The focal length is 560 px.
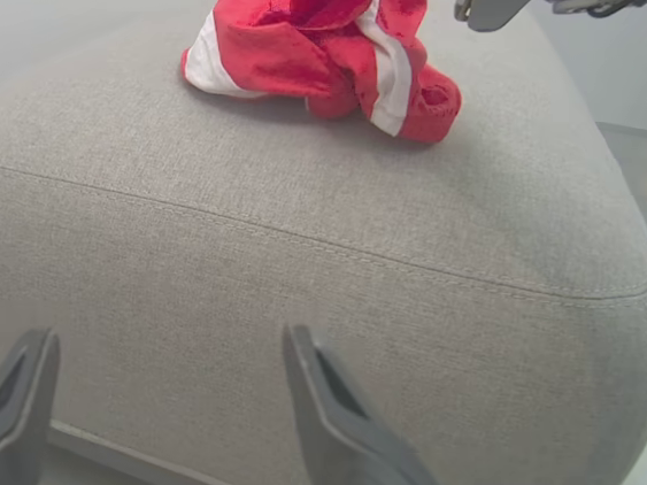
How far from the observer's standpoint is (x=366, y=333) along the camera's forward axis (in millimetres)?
337

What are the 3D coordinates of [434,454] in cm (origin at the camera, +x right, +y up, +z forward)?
(6.8, -13.1, 35.8)

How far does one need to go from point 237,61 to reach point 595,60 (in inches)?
53.40

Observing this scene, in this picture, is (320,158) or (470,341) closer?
(470,341)

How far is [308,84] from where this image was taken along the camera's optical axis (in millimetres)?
393

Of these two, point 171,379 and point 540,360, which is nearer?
point 540,360

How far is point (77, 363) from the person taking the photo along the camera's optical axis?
0.385 metres

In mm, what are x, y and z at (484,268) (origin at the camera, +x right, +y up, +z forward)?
(87, -16, 342)

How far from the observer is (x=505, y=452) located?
350 millimetres

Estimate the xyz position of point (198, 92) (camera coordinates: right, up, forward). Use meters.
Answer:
(-0.095, 0.115, 0.435)

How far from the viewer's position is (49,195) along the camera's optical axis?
354mm

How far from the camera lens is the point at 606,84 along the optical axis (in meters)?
1.547

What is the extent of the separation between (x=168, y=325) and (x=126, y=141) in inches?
5.17

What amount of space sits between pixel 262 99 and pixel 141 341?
199 mm

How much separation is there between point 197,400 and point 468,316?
0.182 m

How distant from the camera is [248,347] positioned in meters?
0.350

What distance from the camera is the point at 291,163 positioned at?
372mm

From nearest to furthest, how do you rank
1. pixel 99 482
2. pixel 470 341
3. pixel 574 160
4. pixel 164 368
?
pixel 470 341, pixel 164 368, pixel 574 160, pixel 99 482

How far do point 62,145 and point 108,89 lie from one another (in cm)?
8.0

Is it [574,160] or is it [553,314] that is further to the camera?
[574,160]

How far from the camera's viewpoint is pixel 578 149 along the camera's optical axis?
467 mm

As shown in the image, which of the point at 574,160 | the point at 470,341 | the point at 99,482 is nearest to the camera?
the point at 470,341

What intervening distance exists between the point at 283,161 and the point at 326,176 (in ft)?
0.098
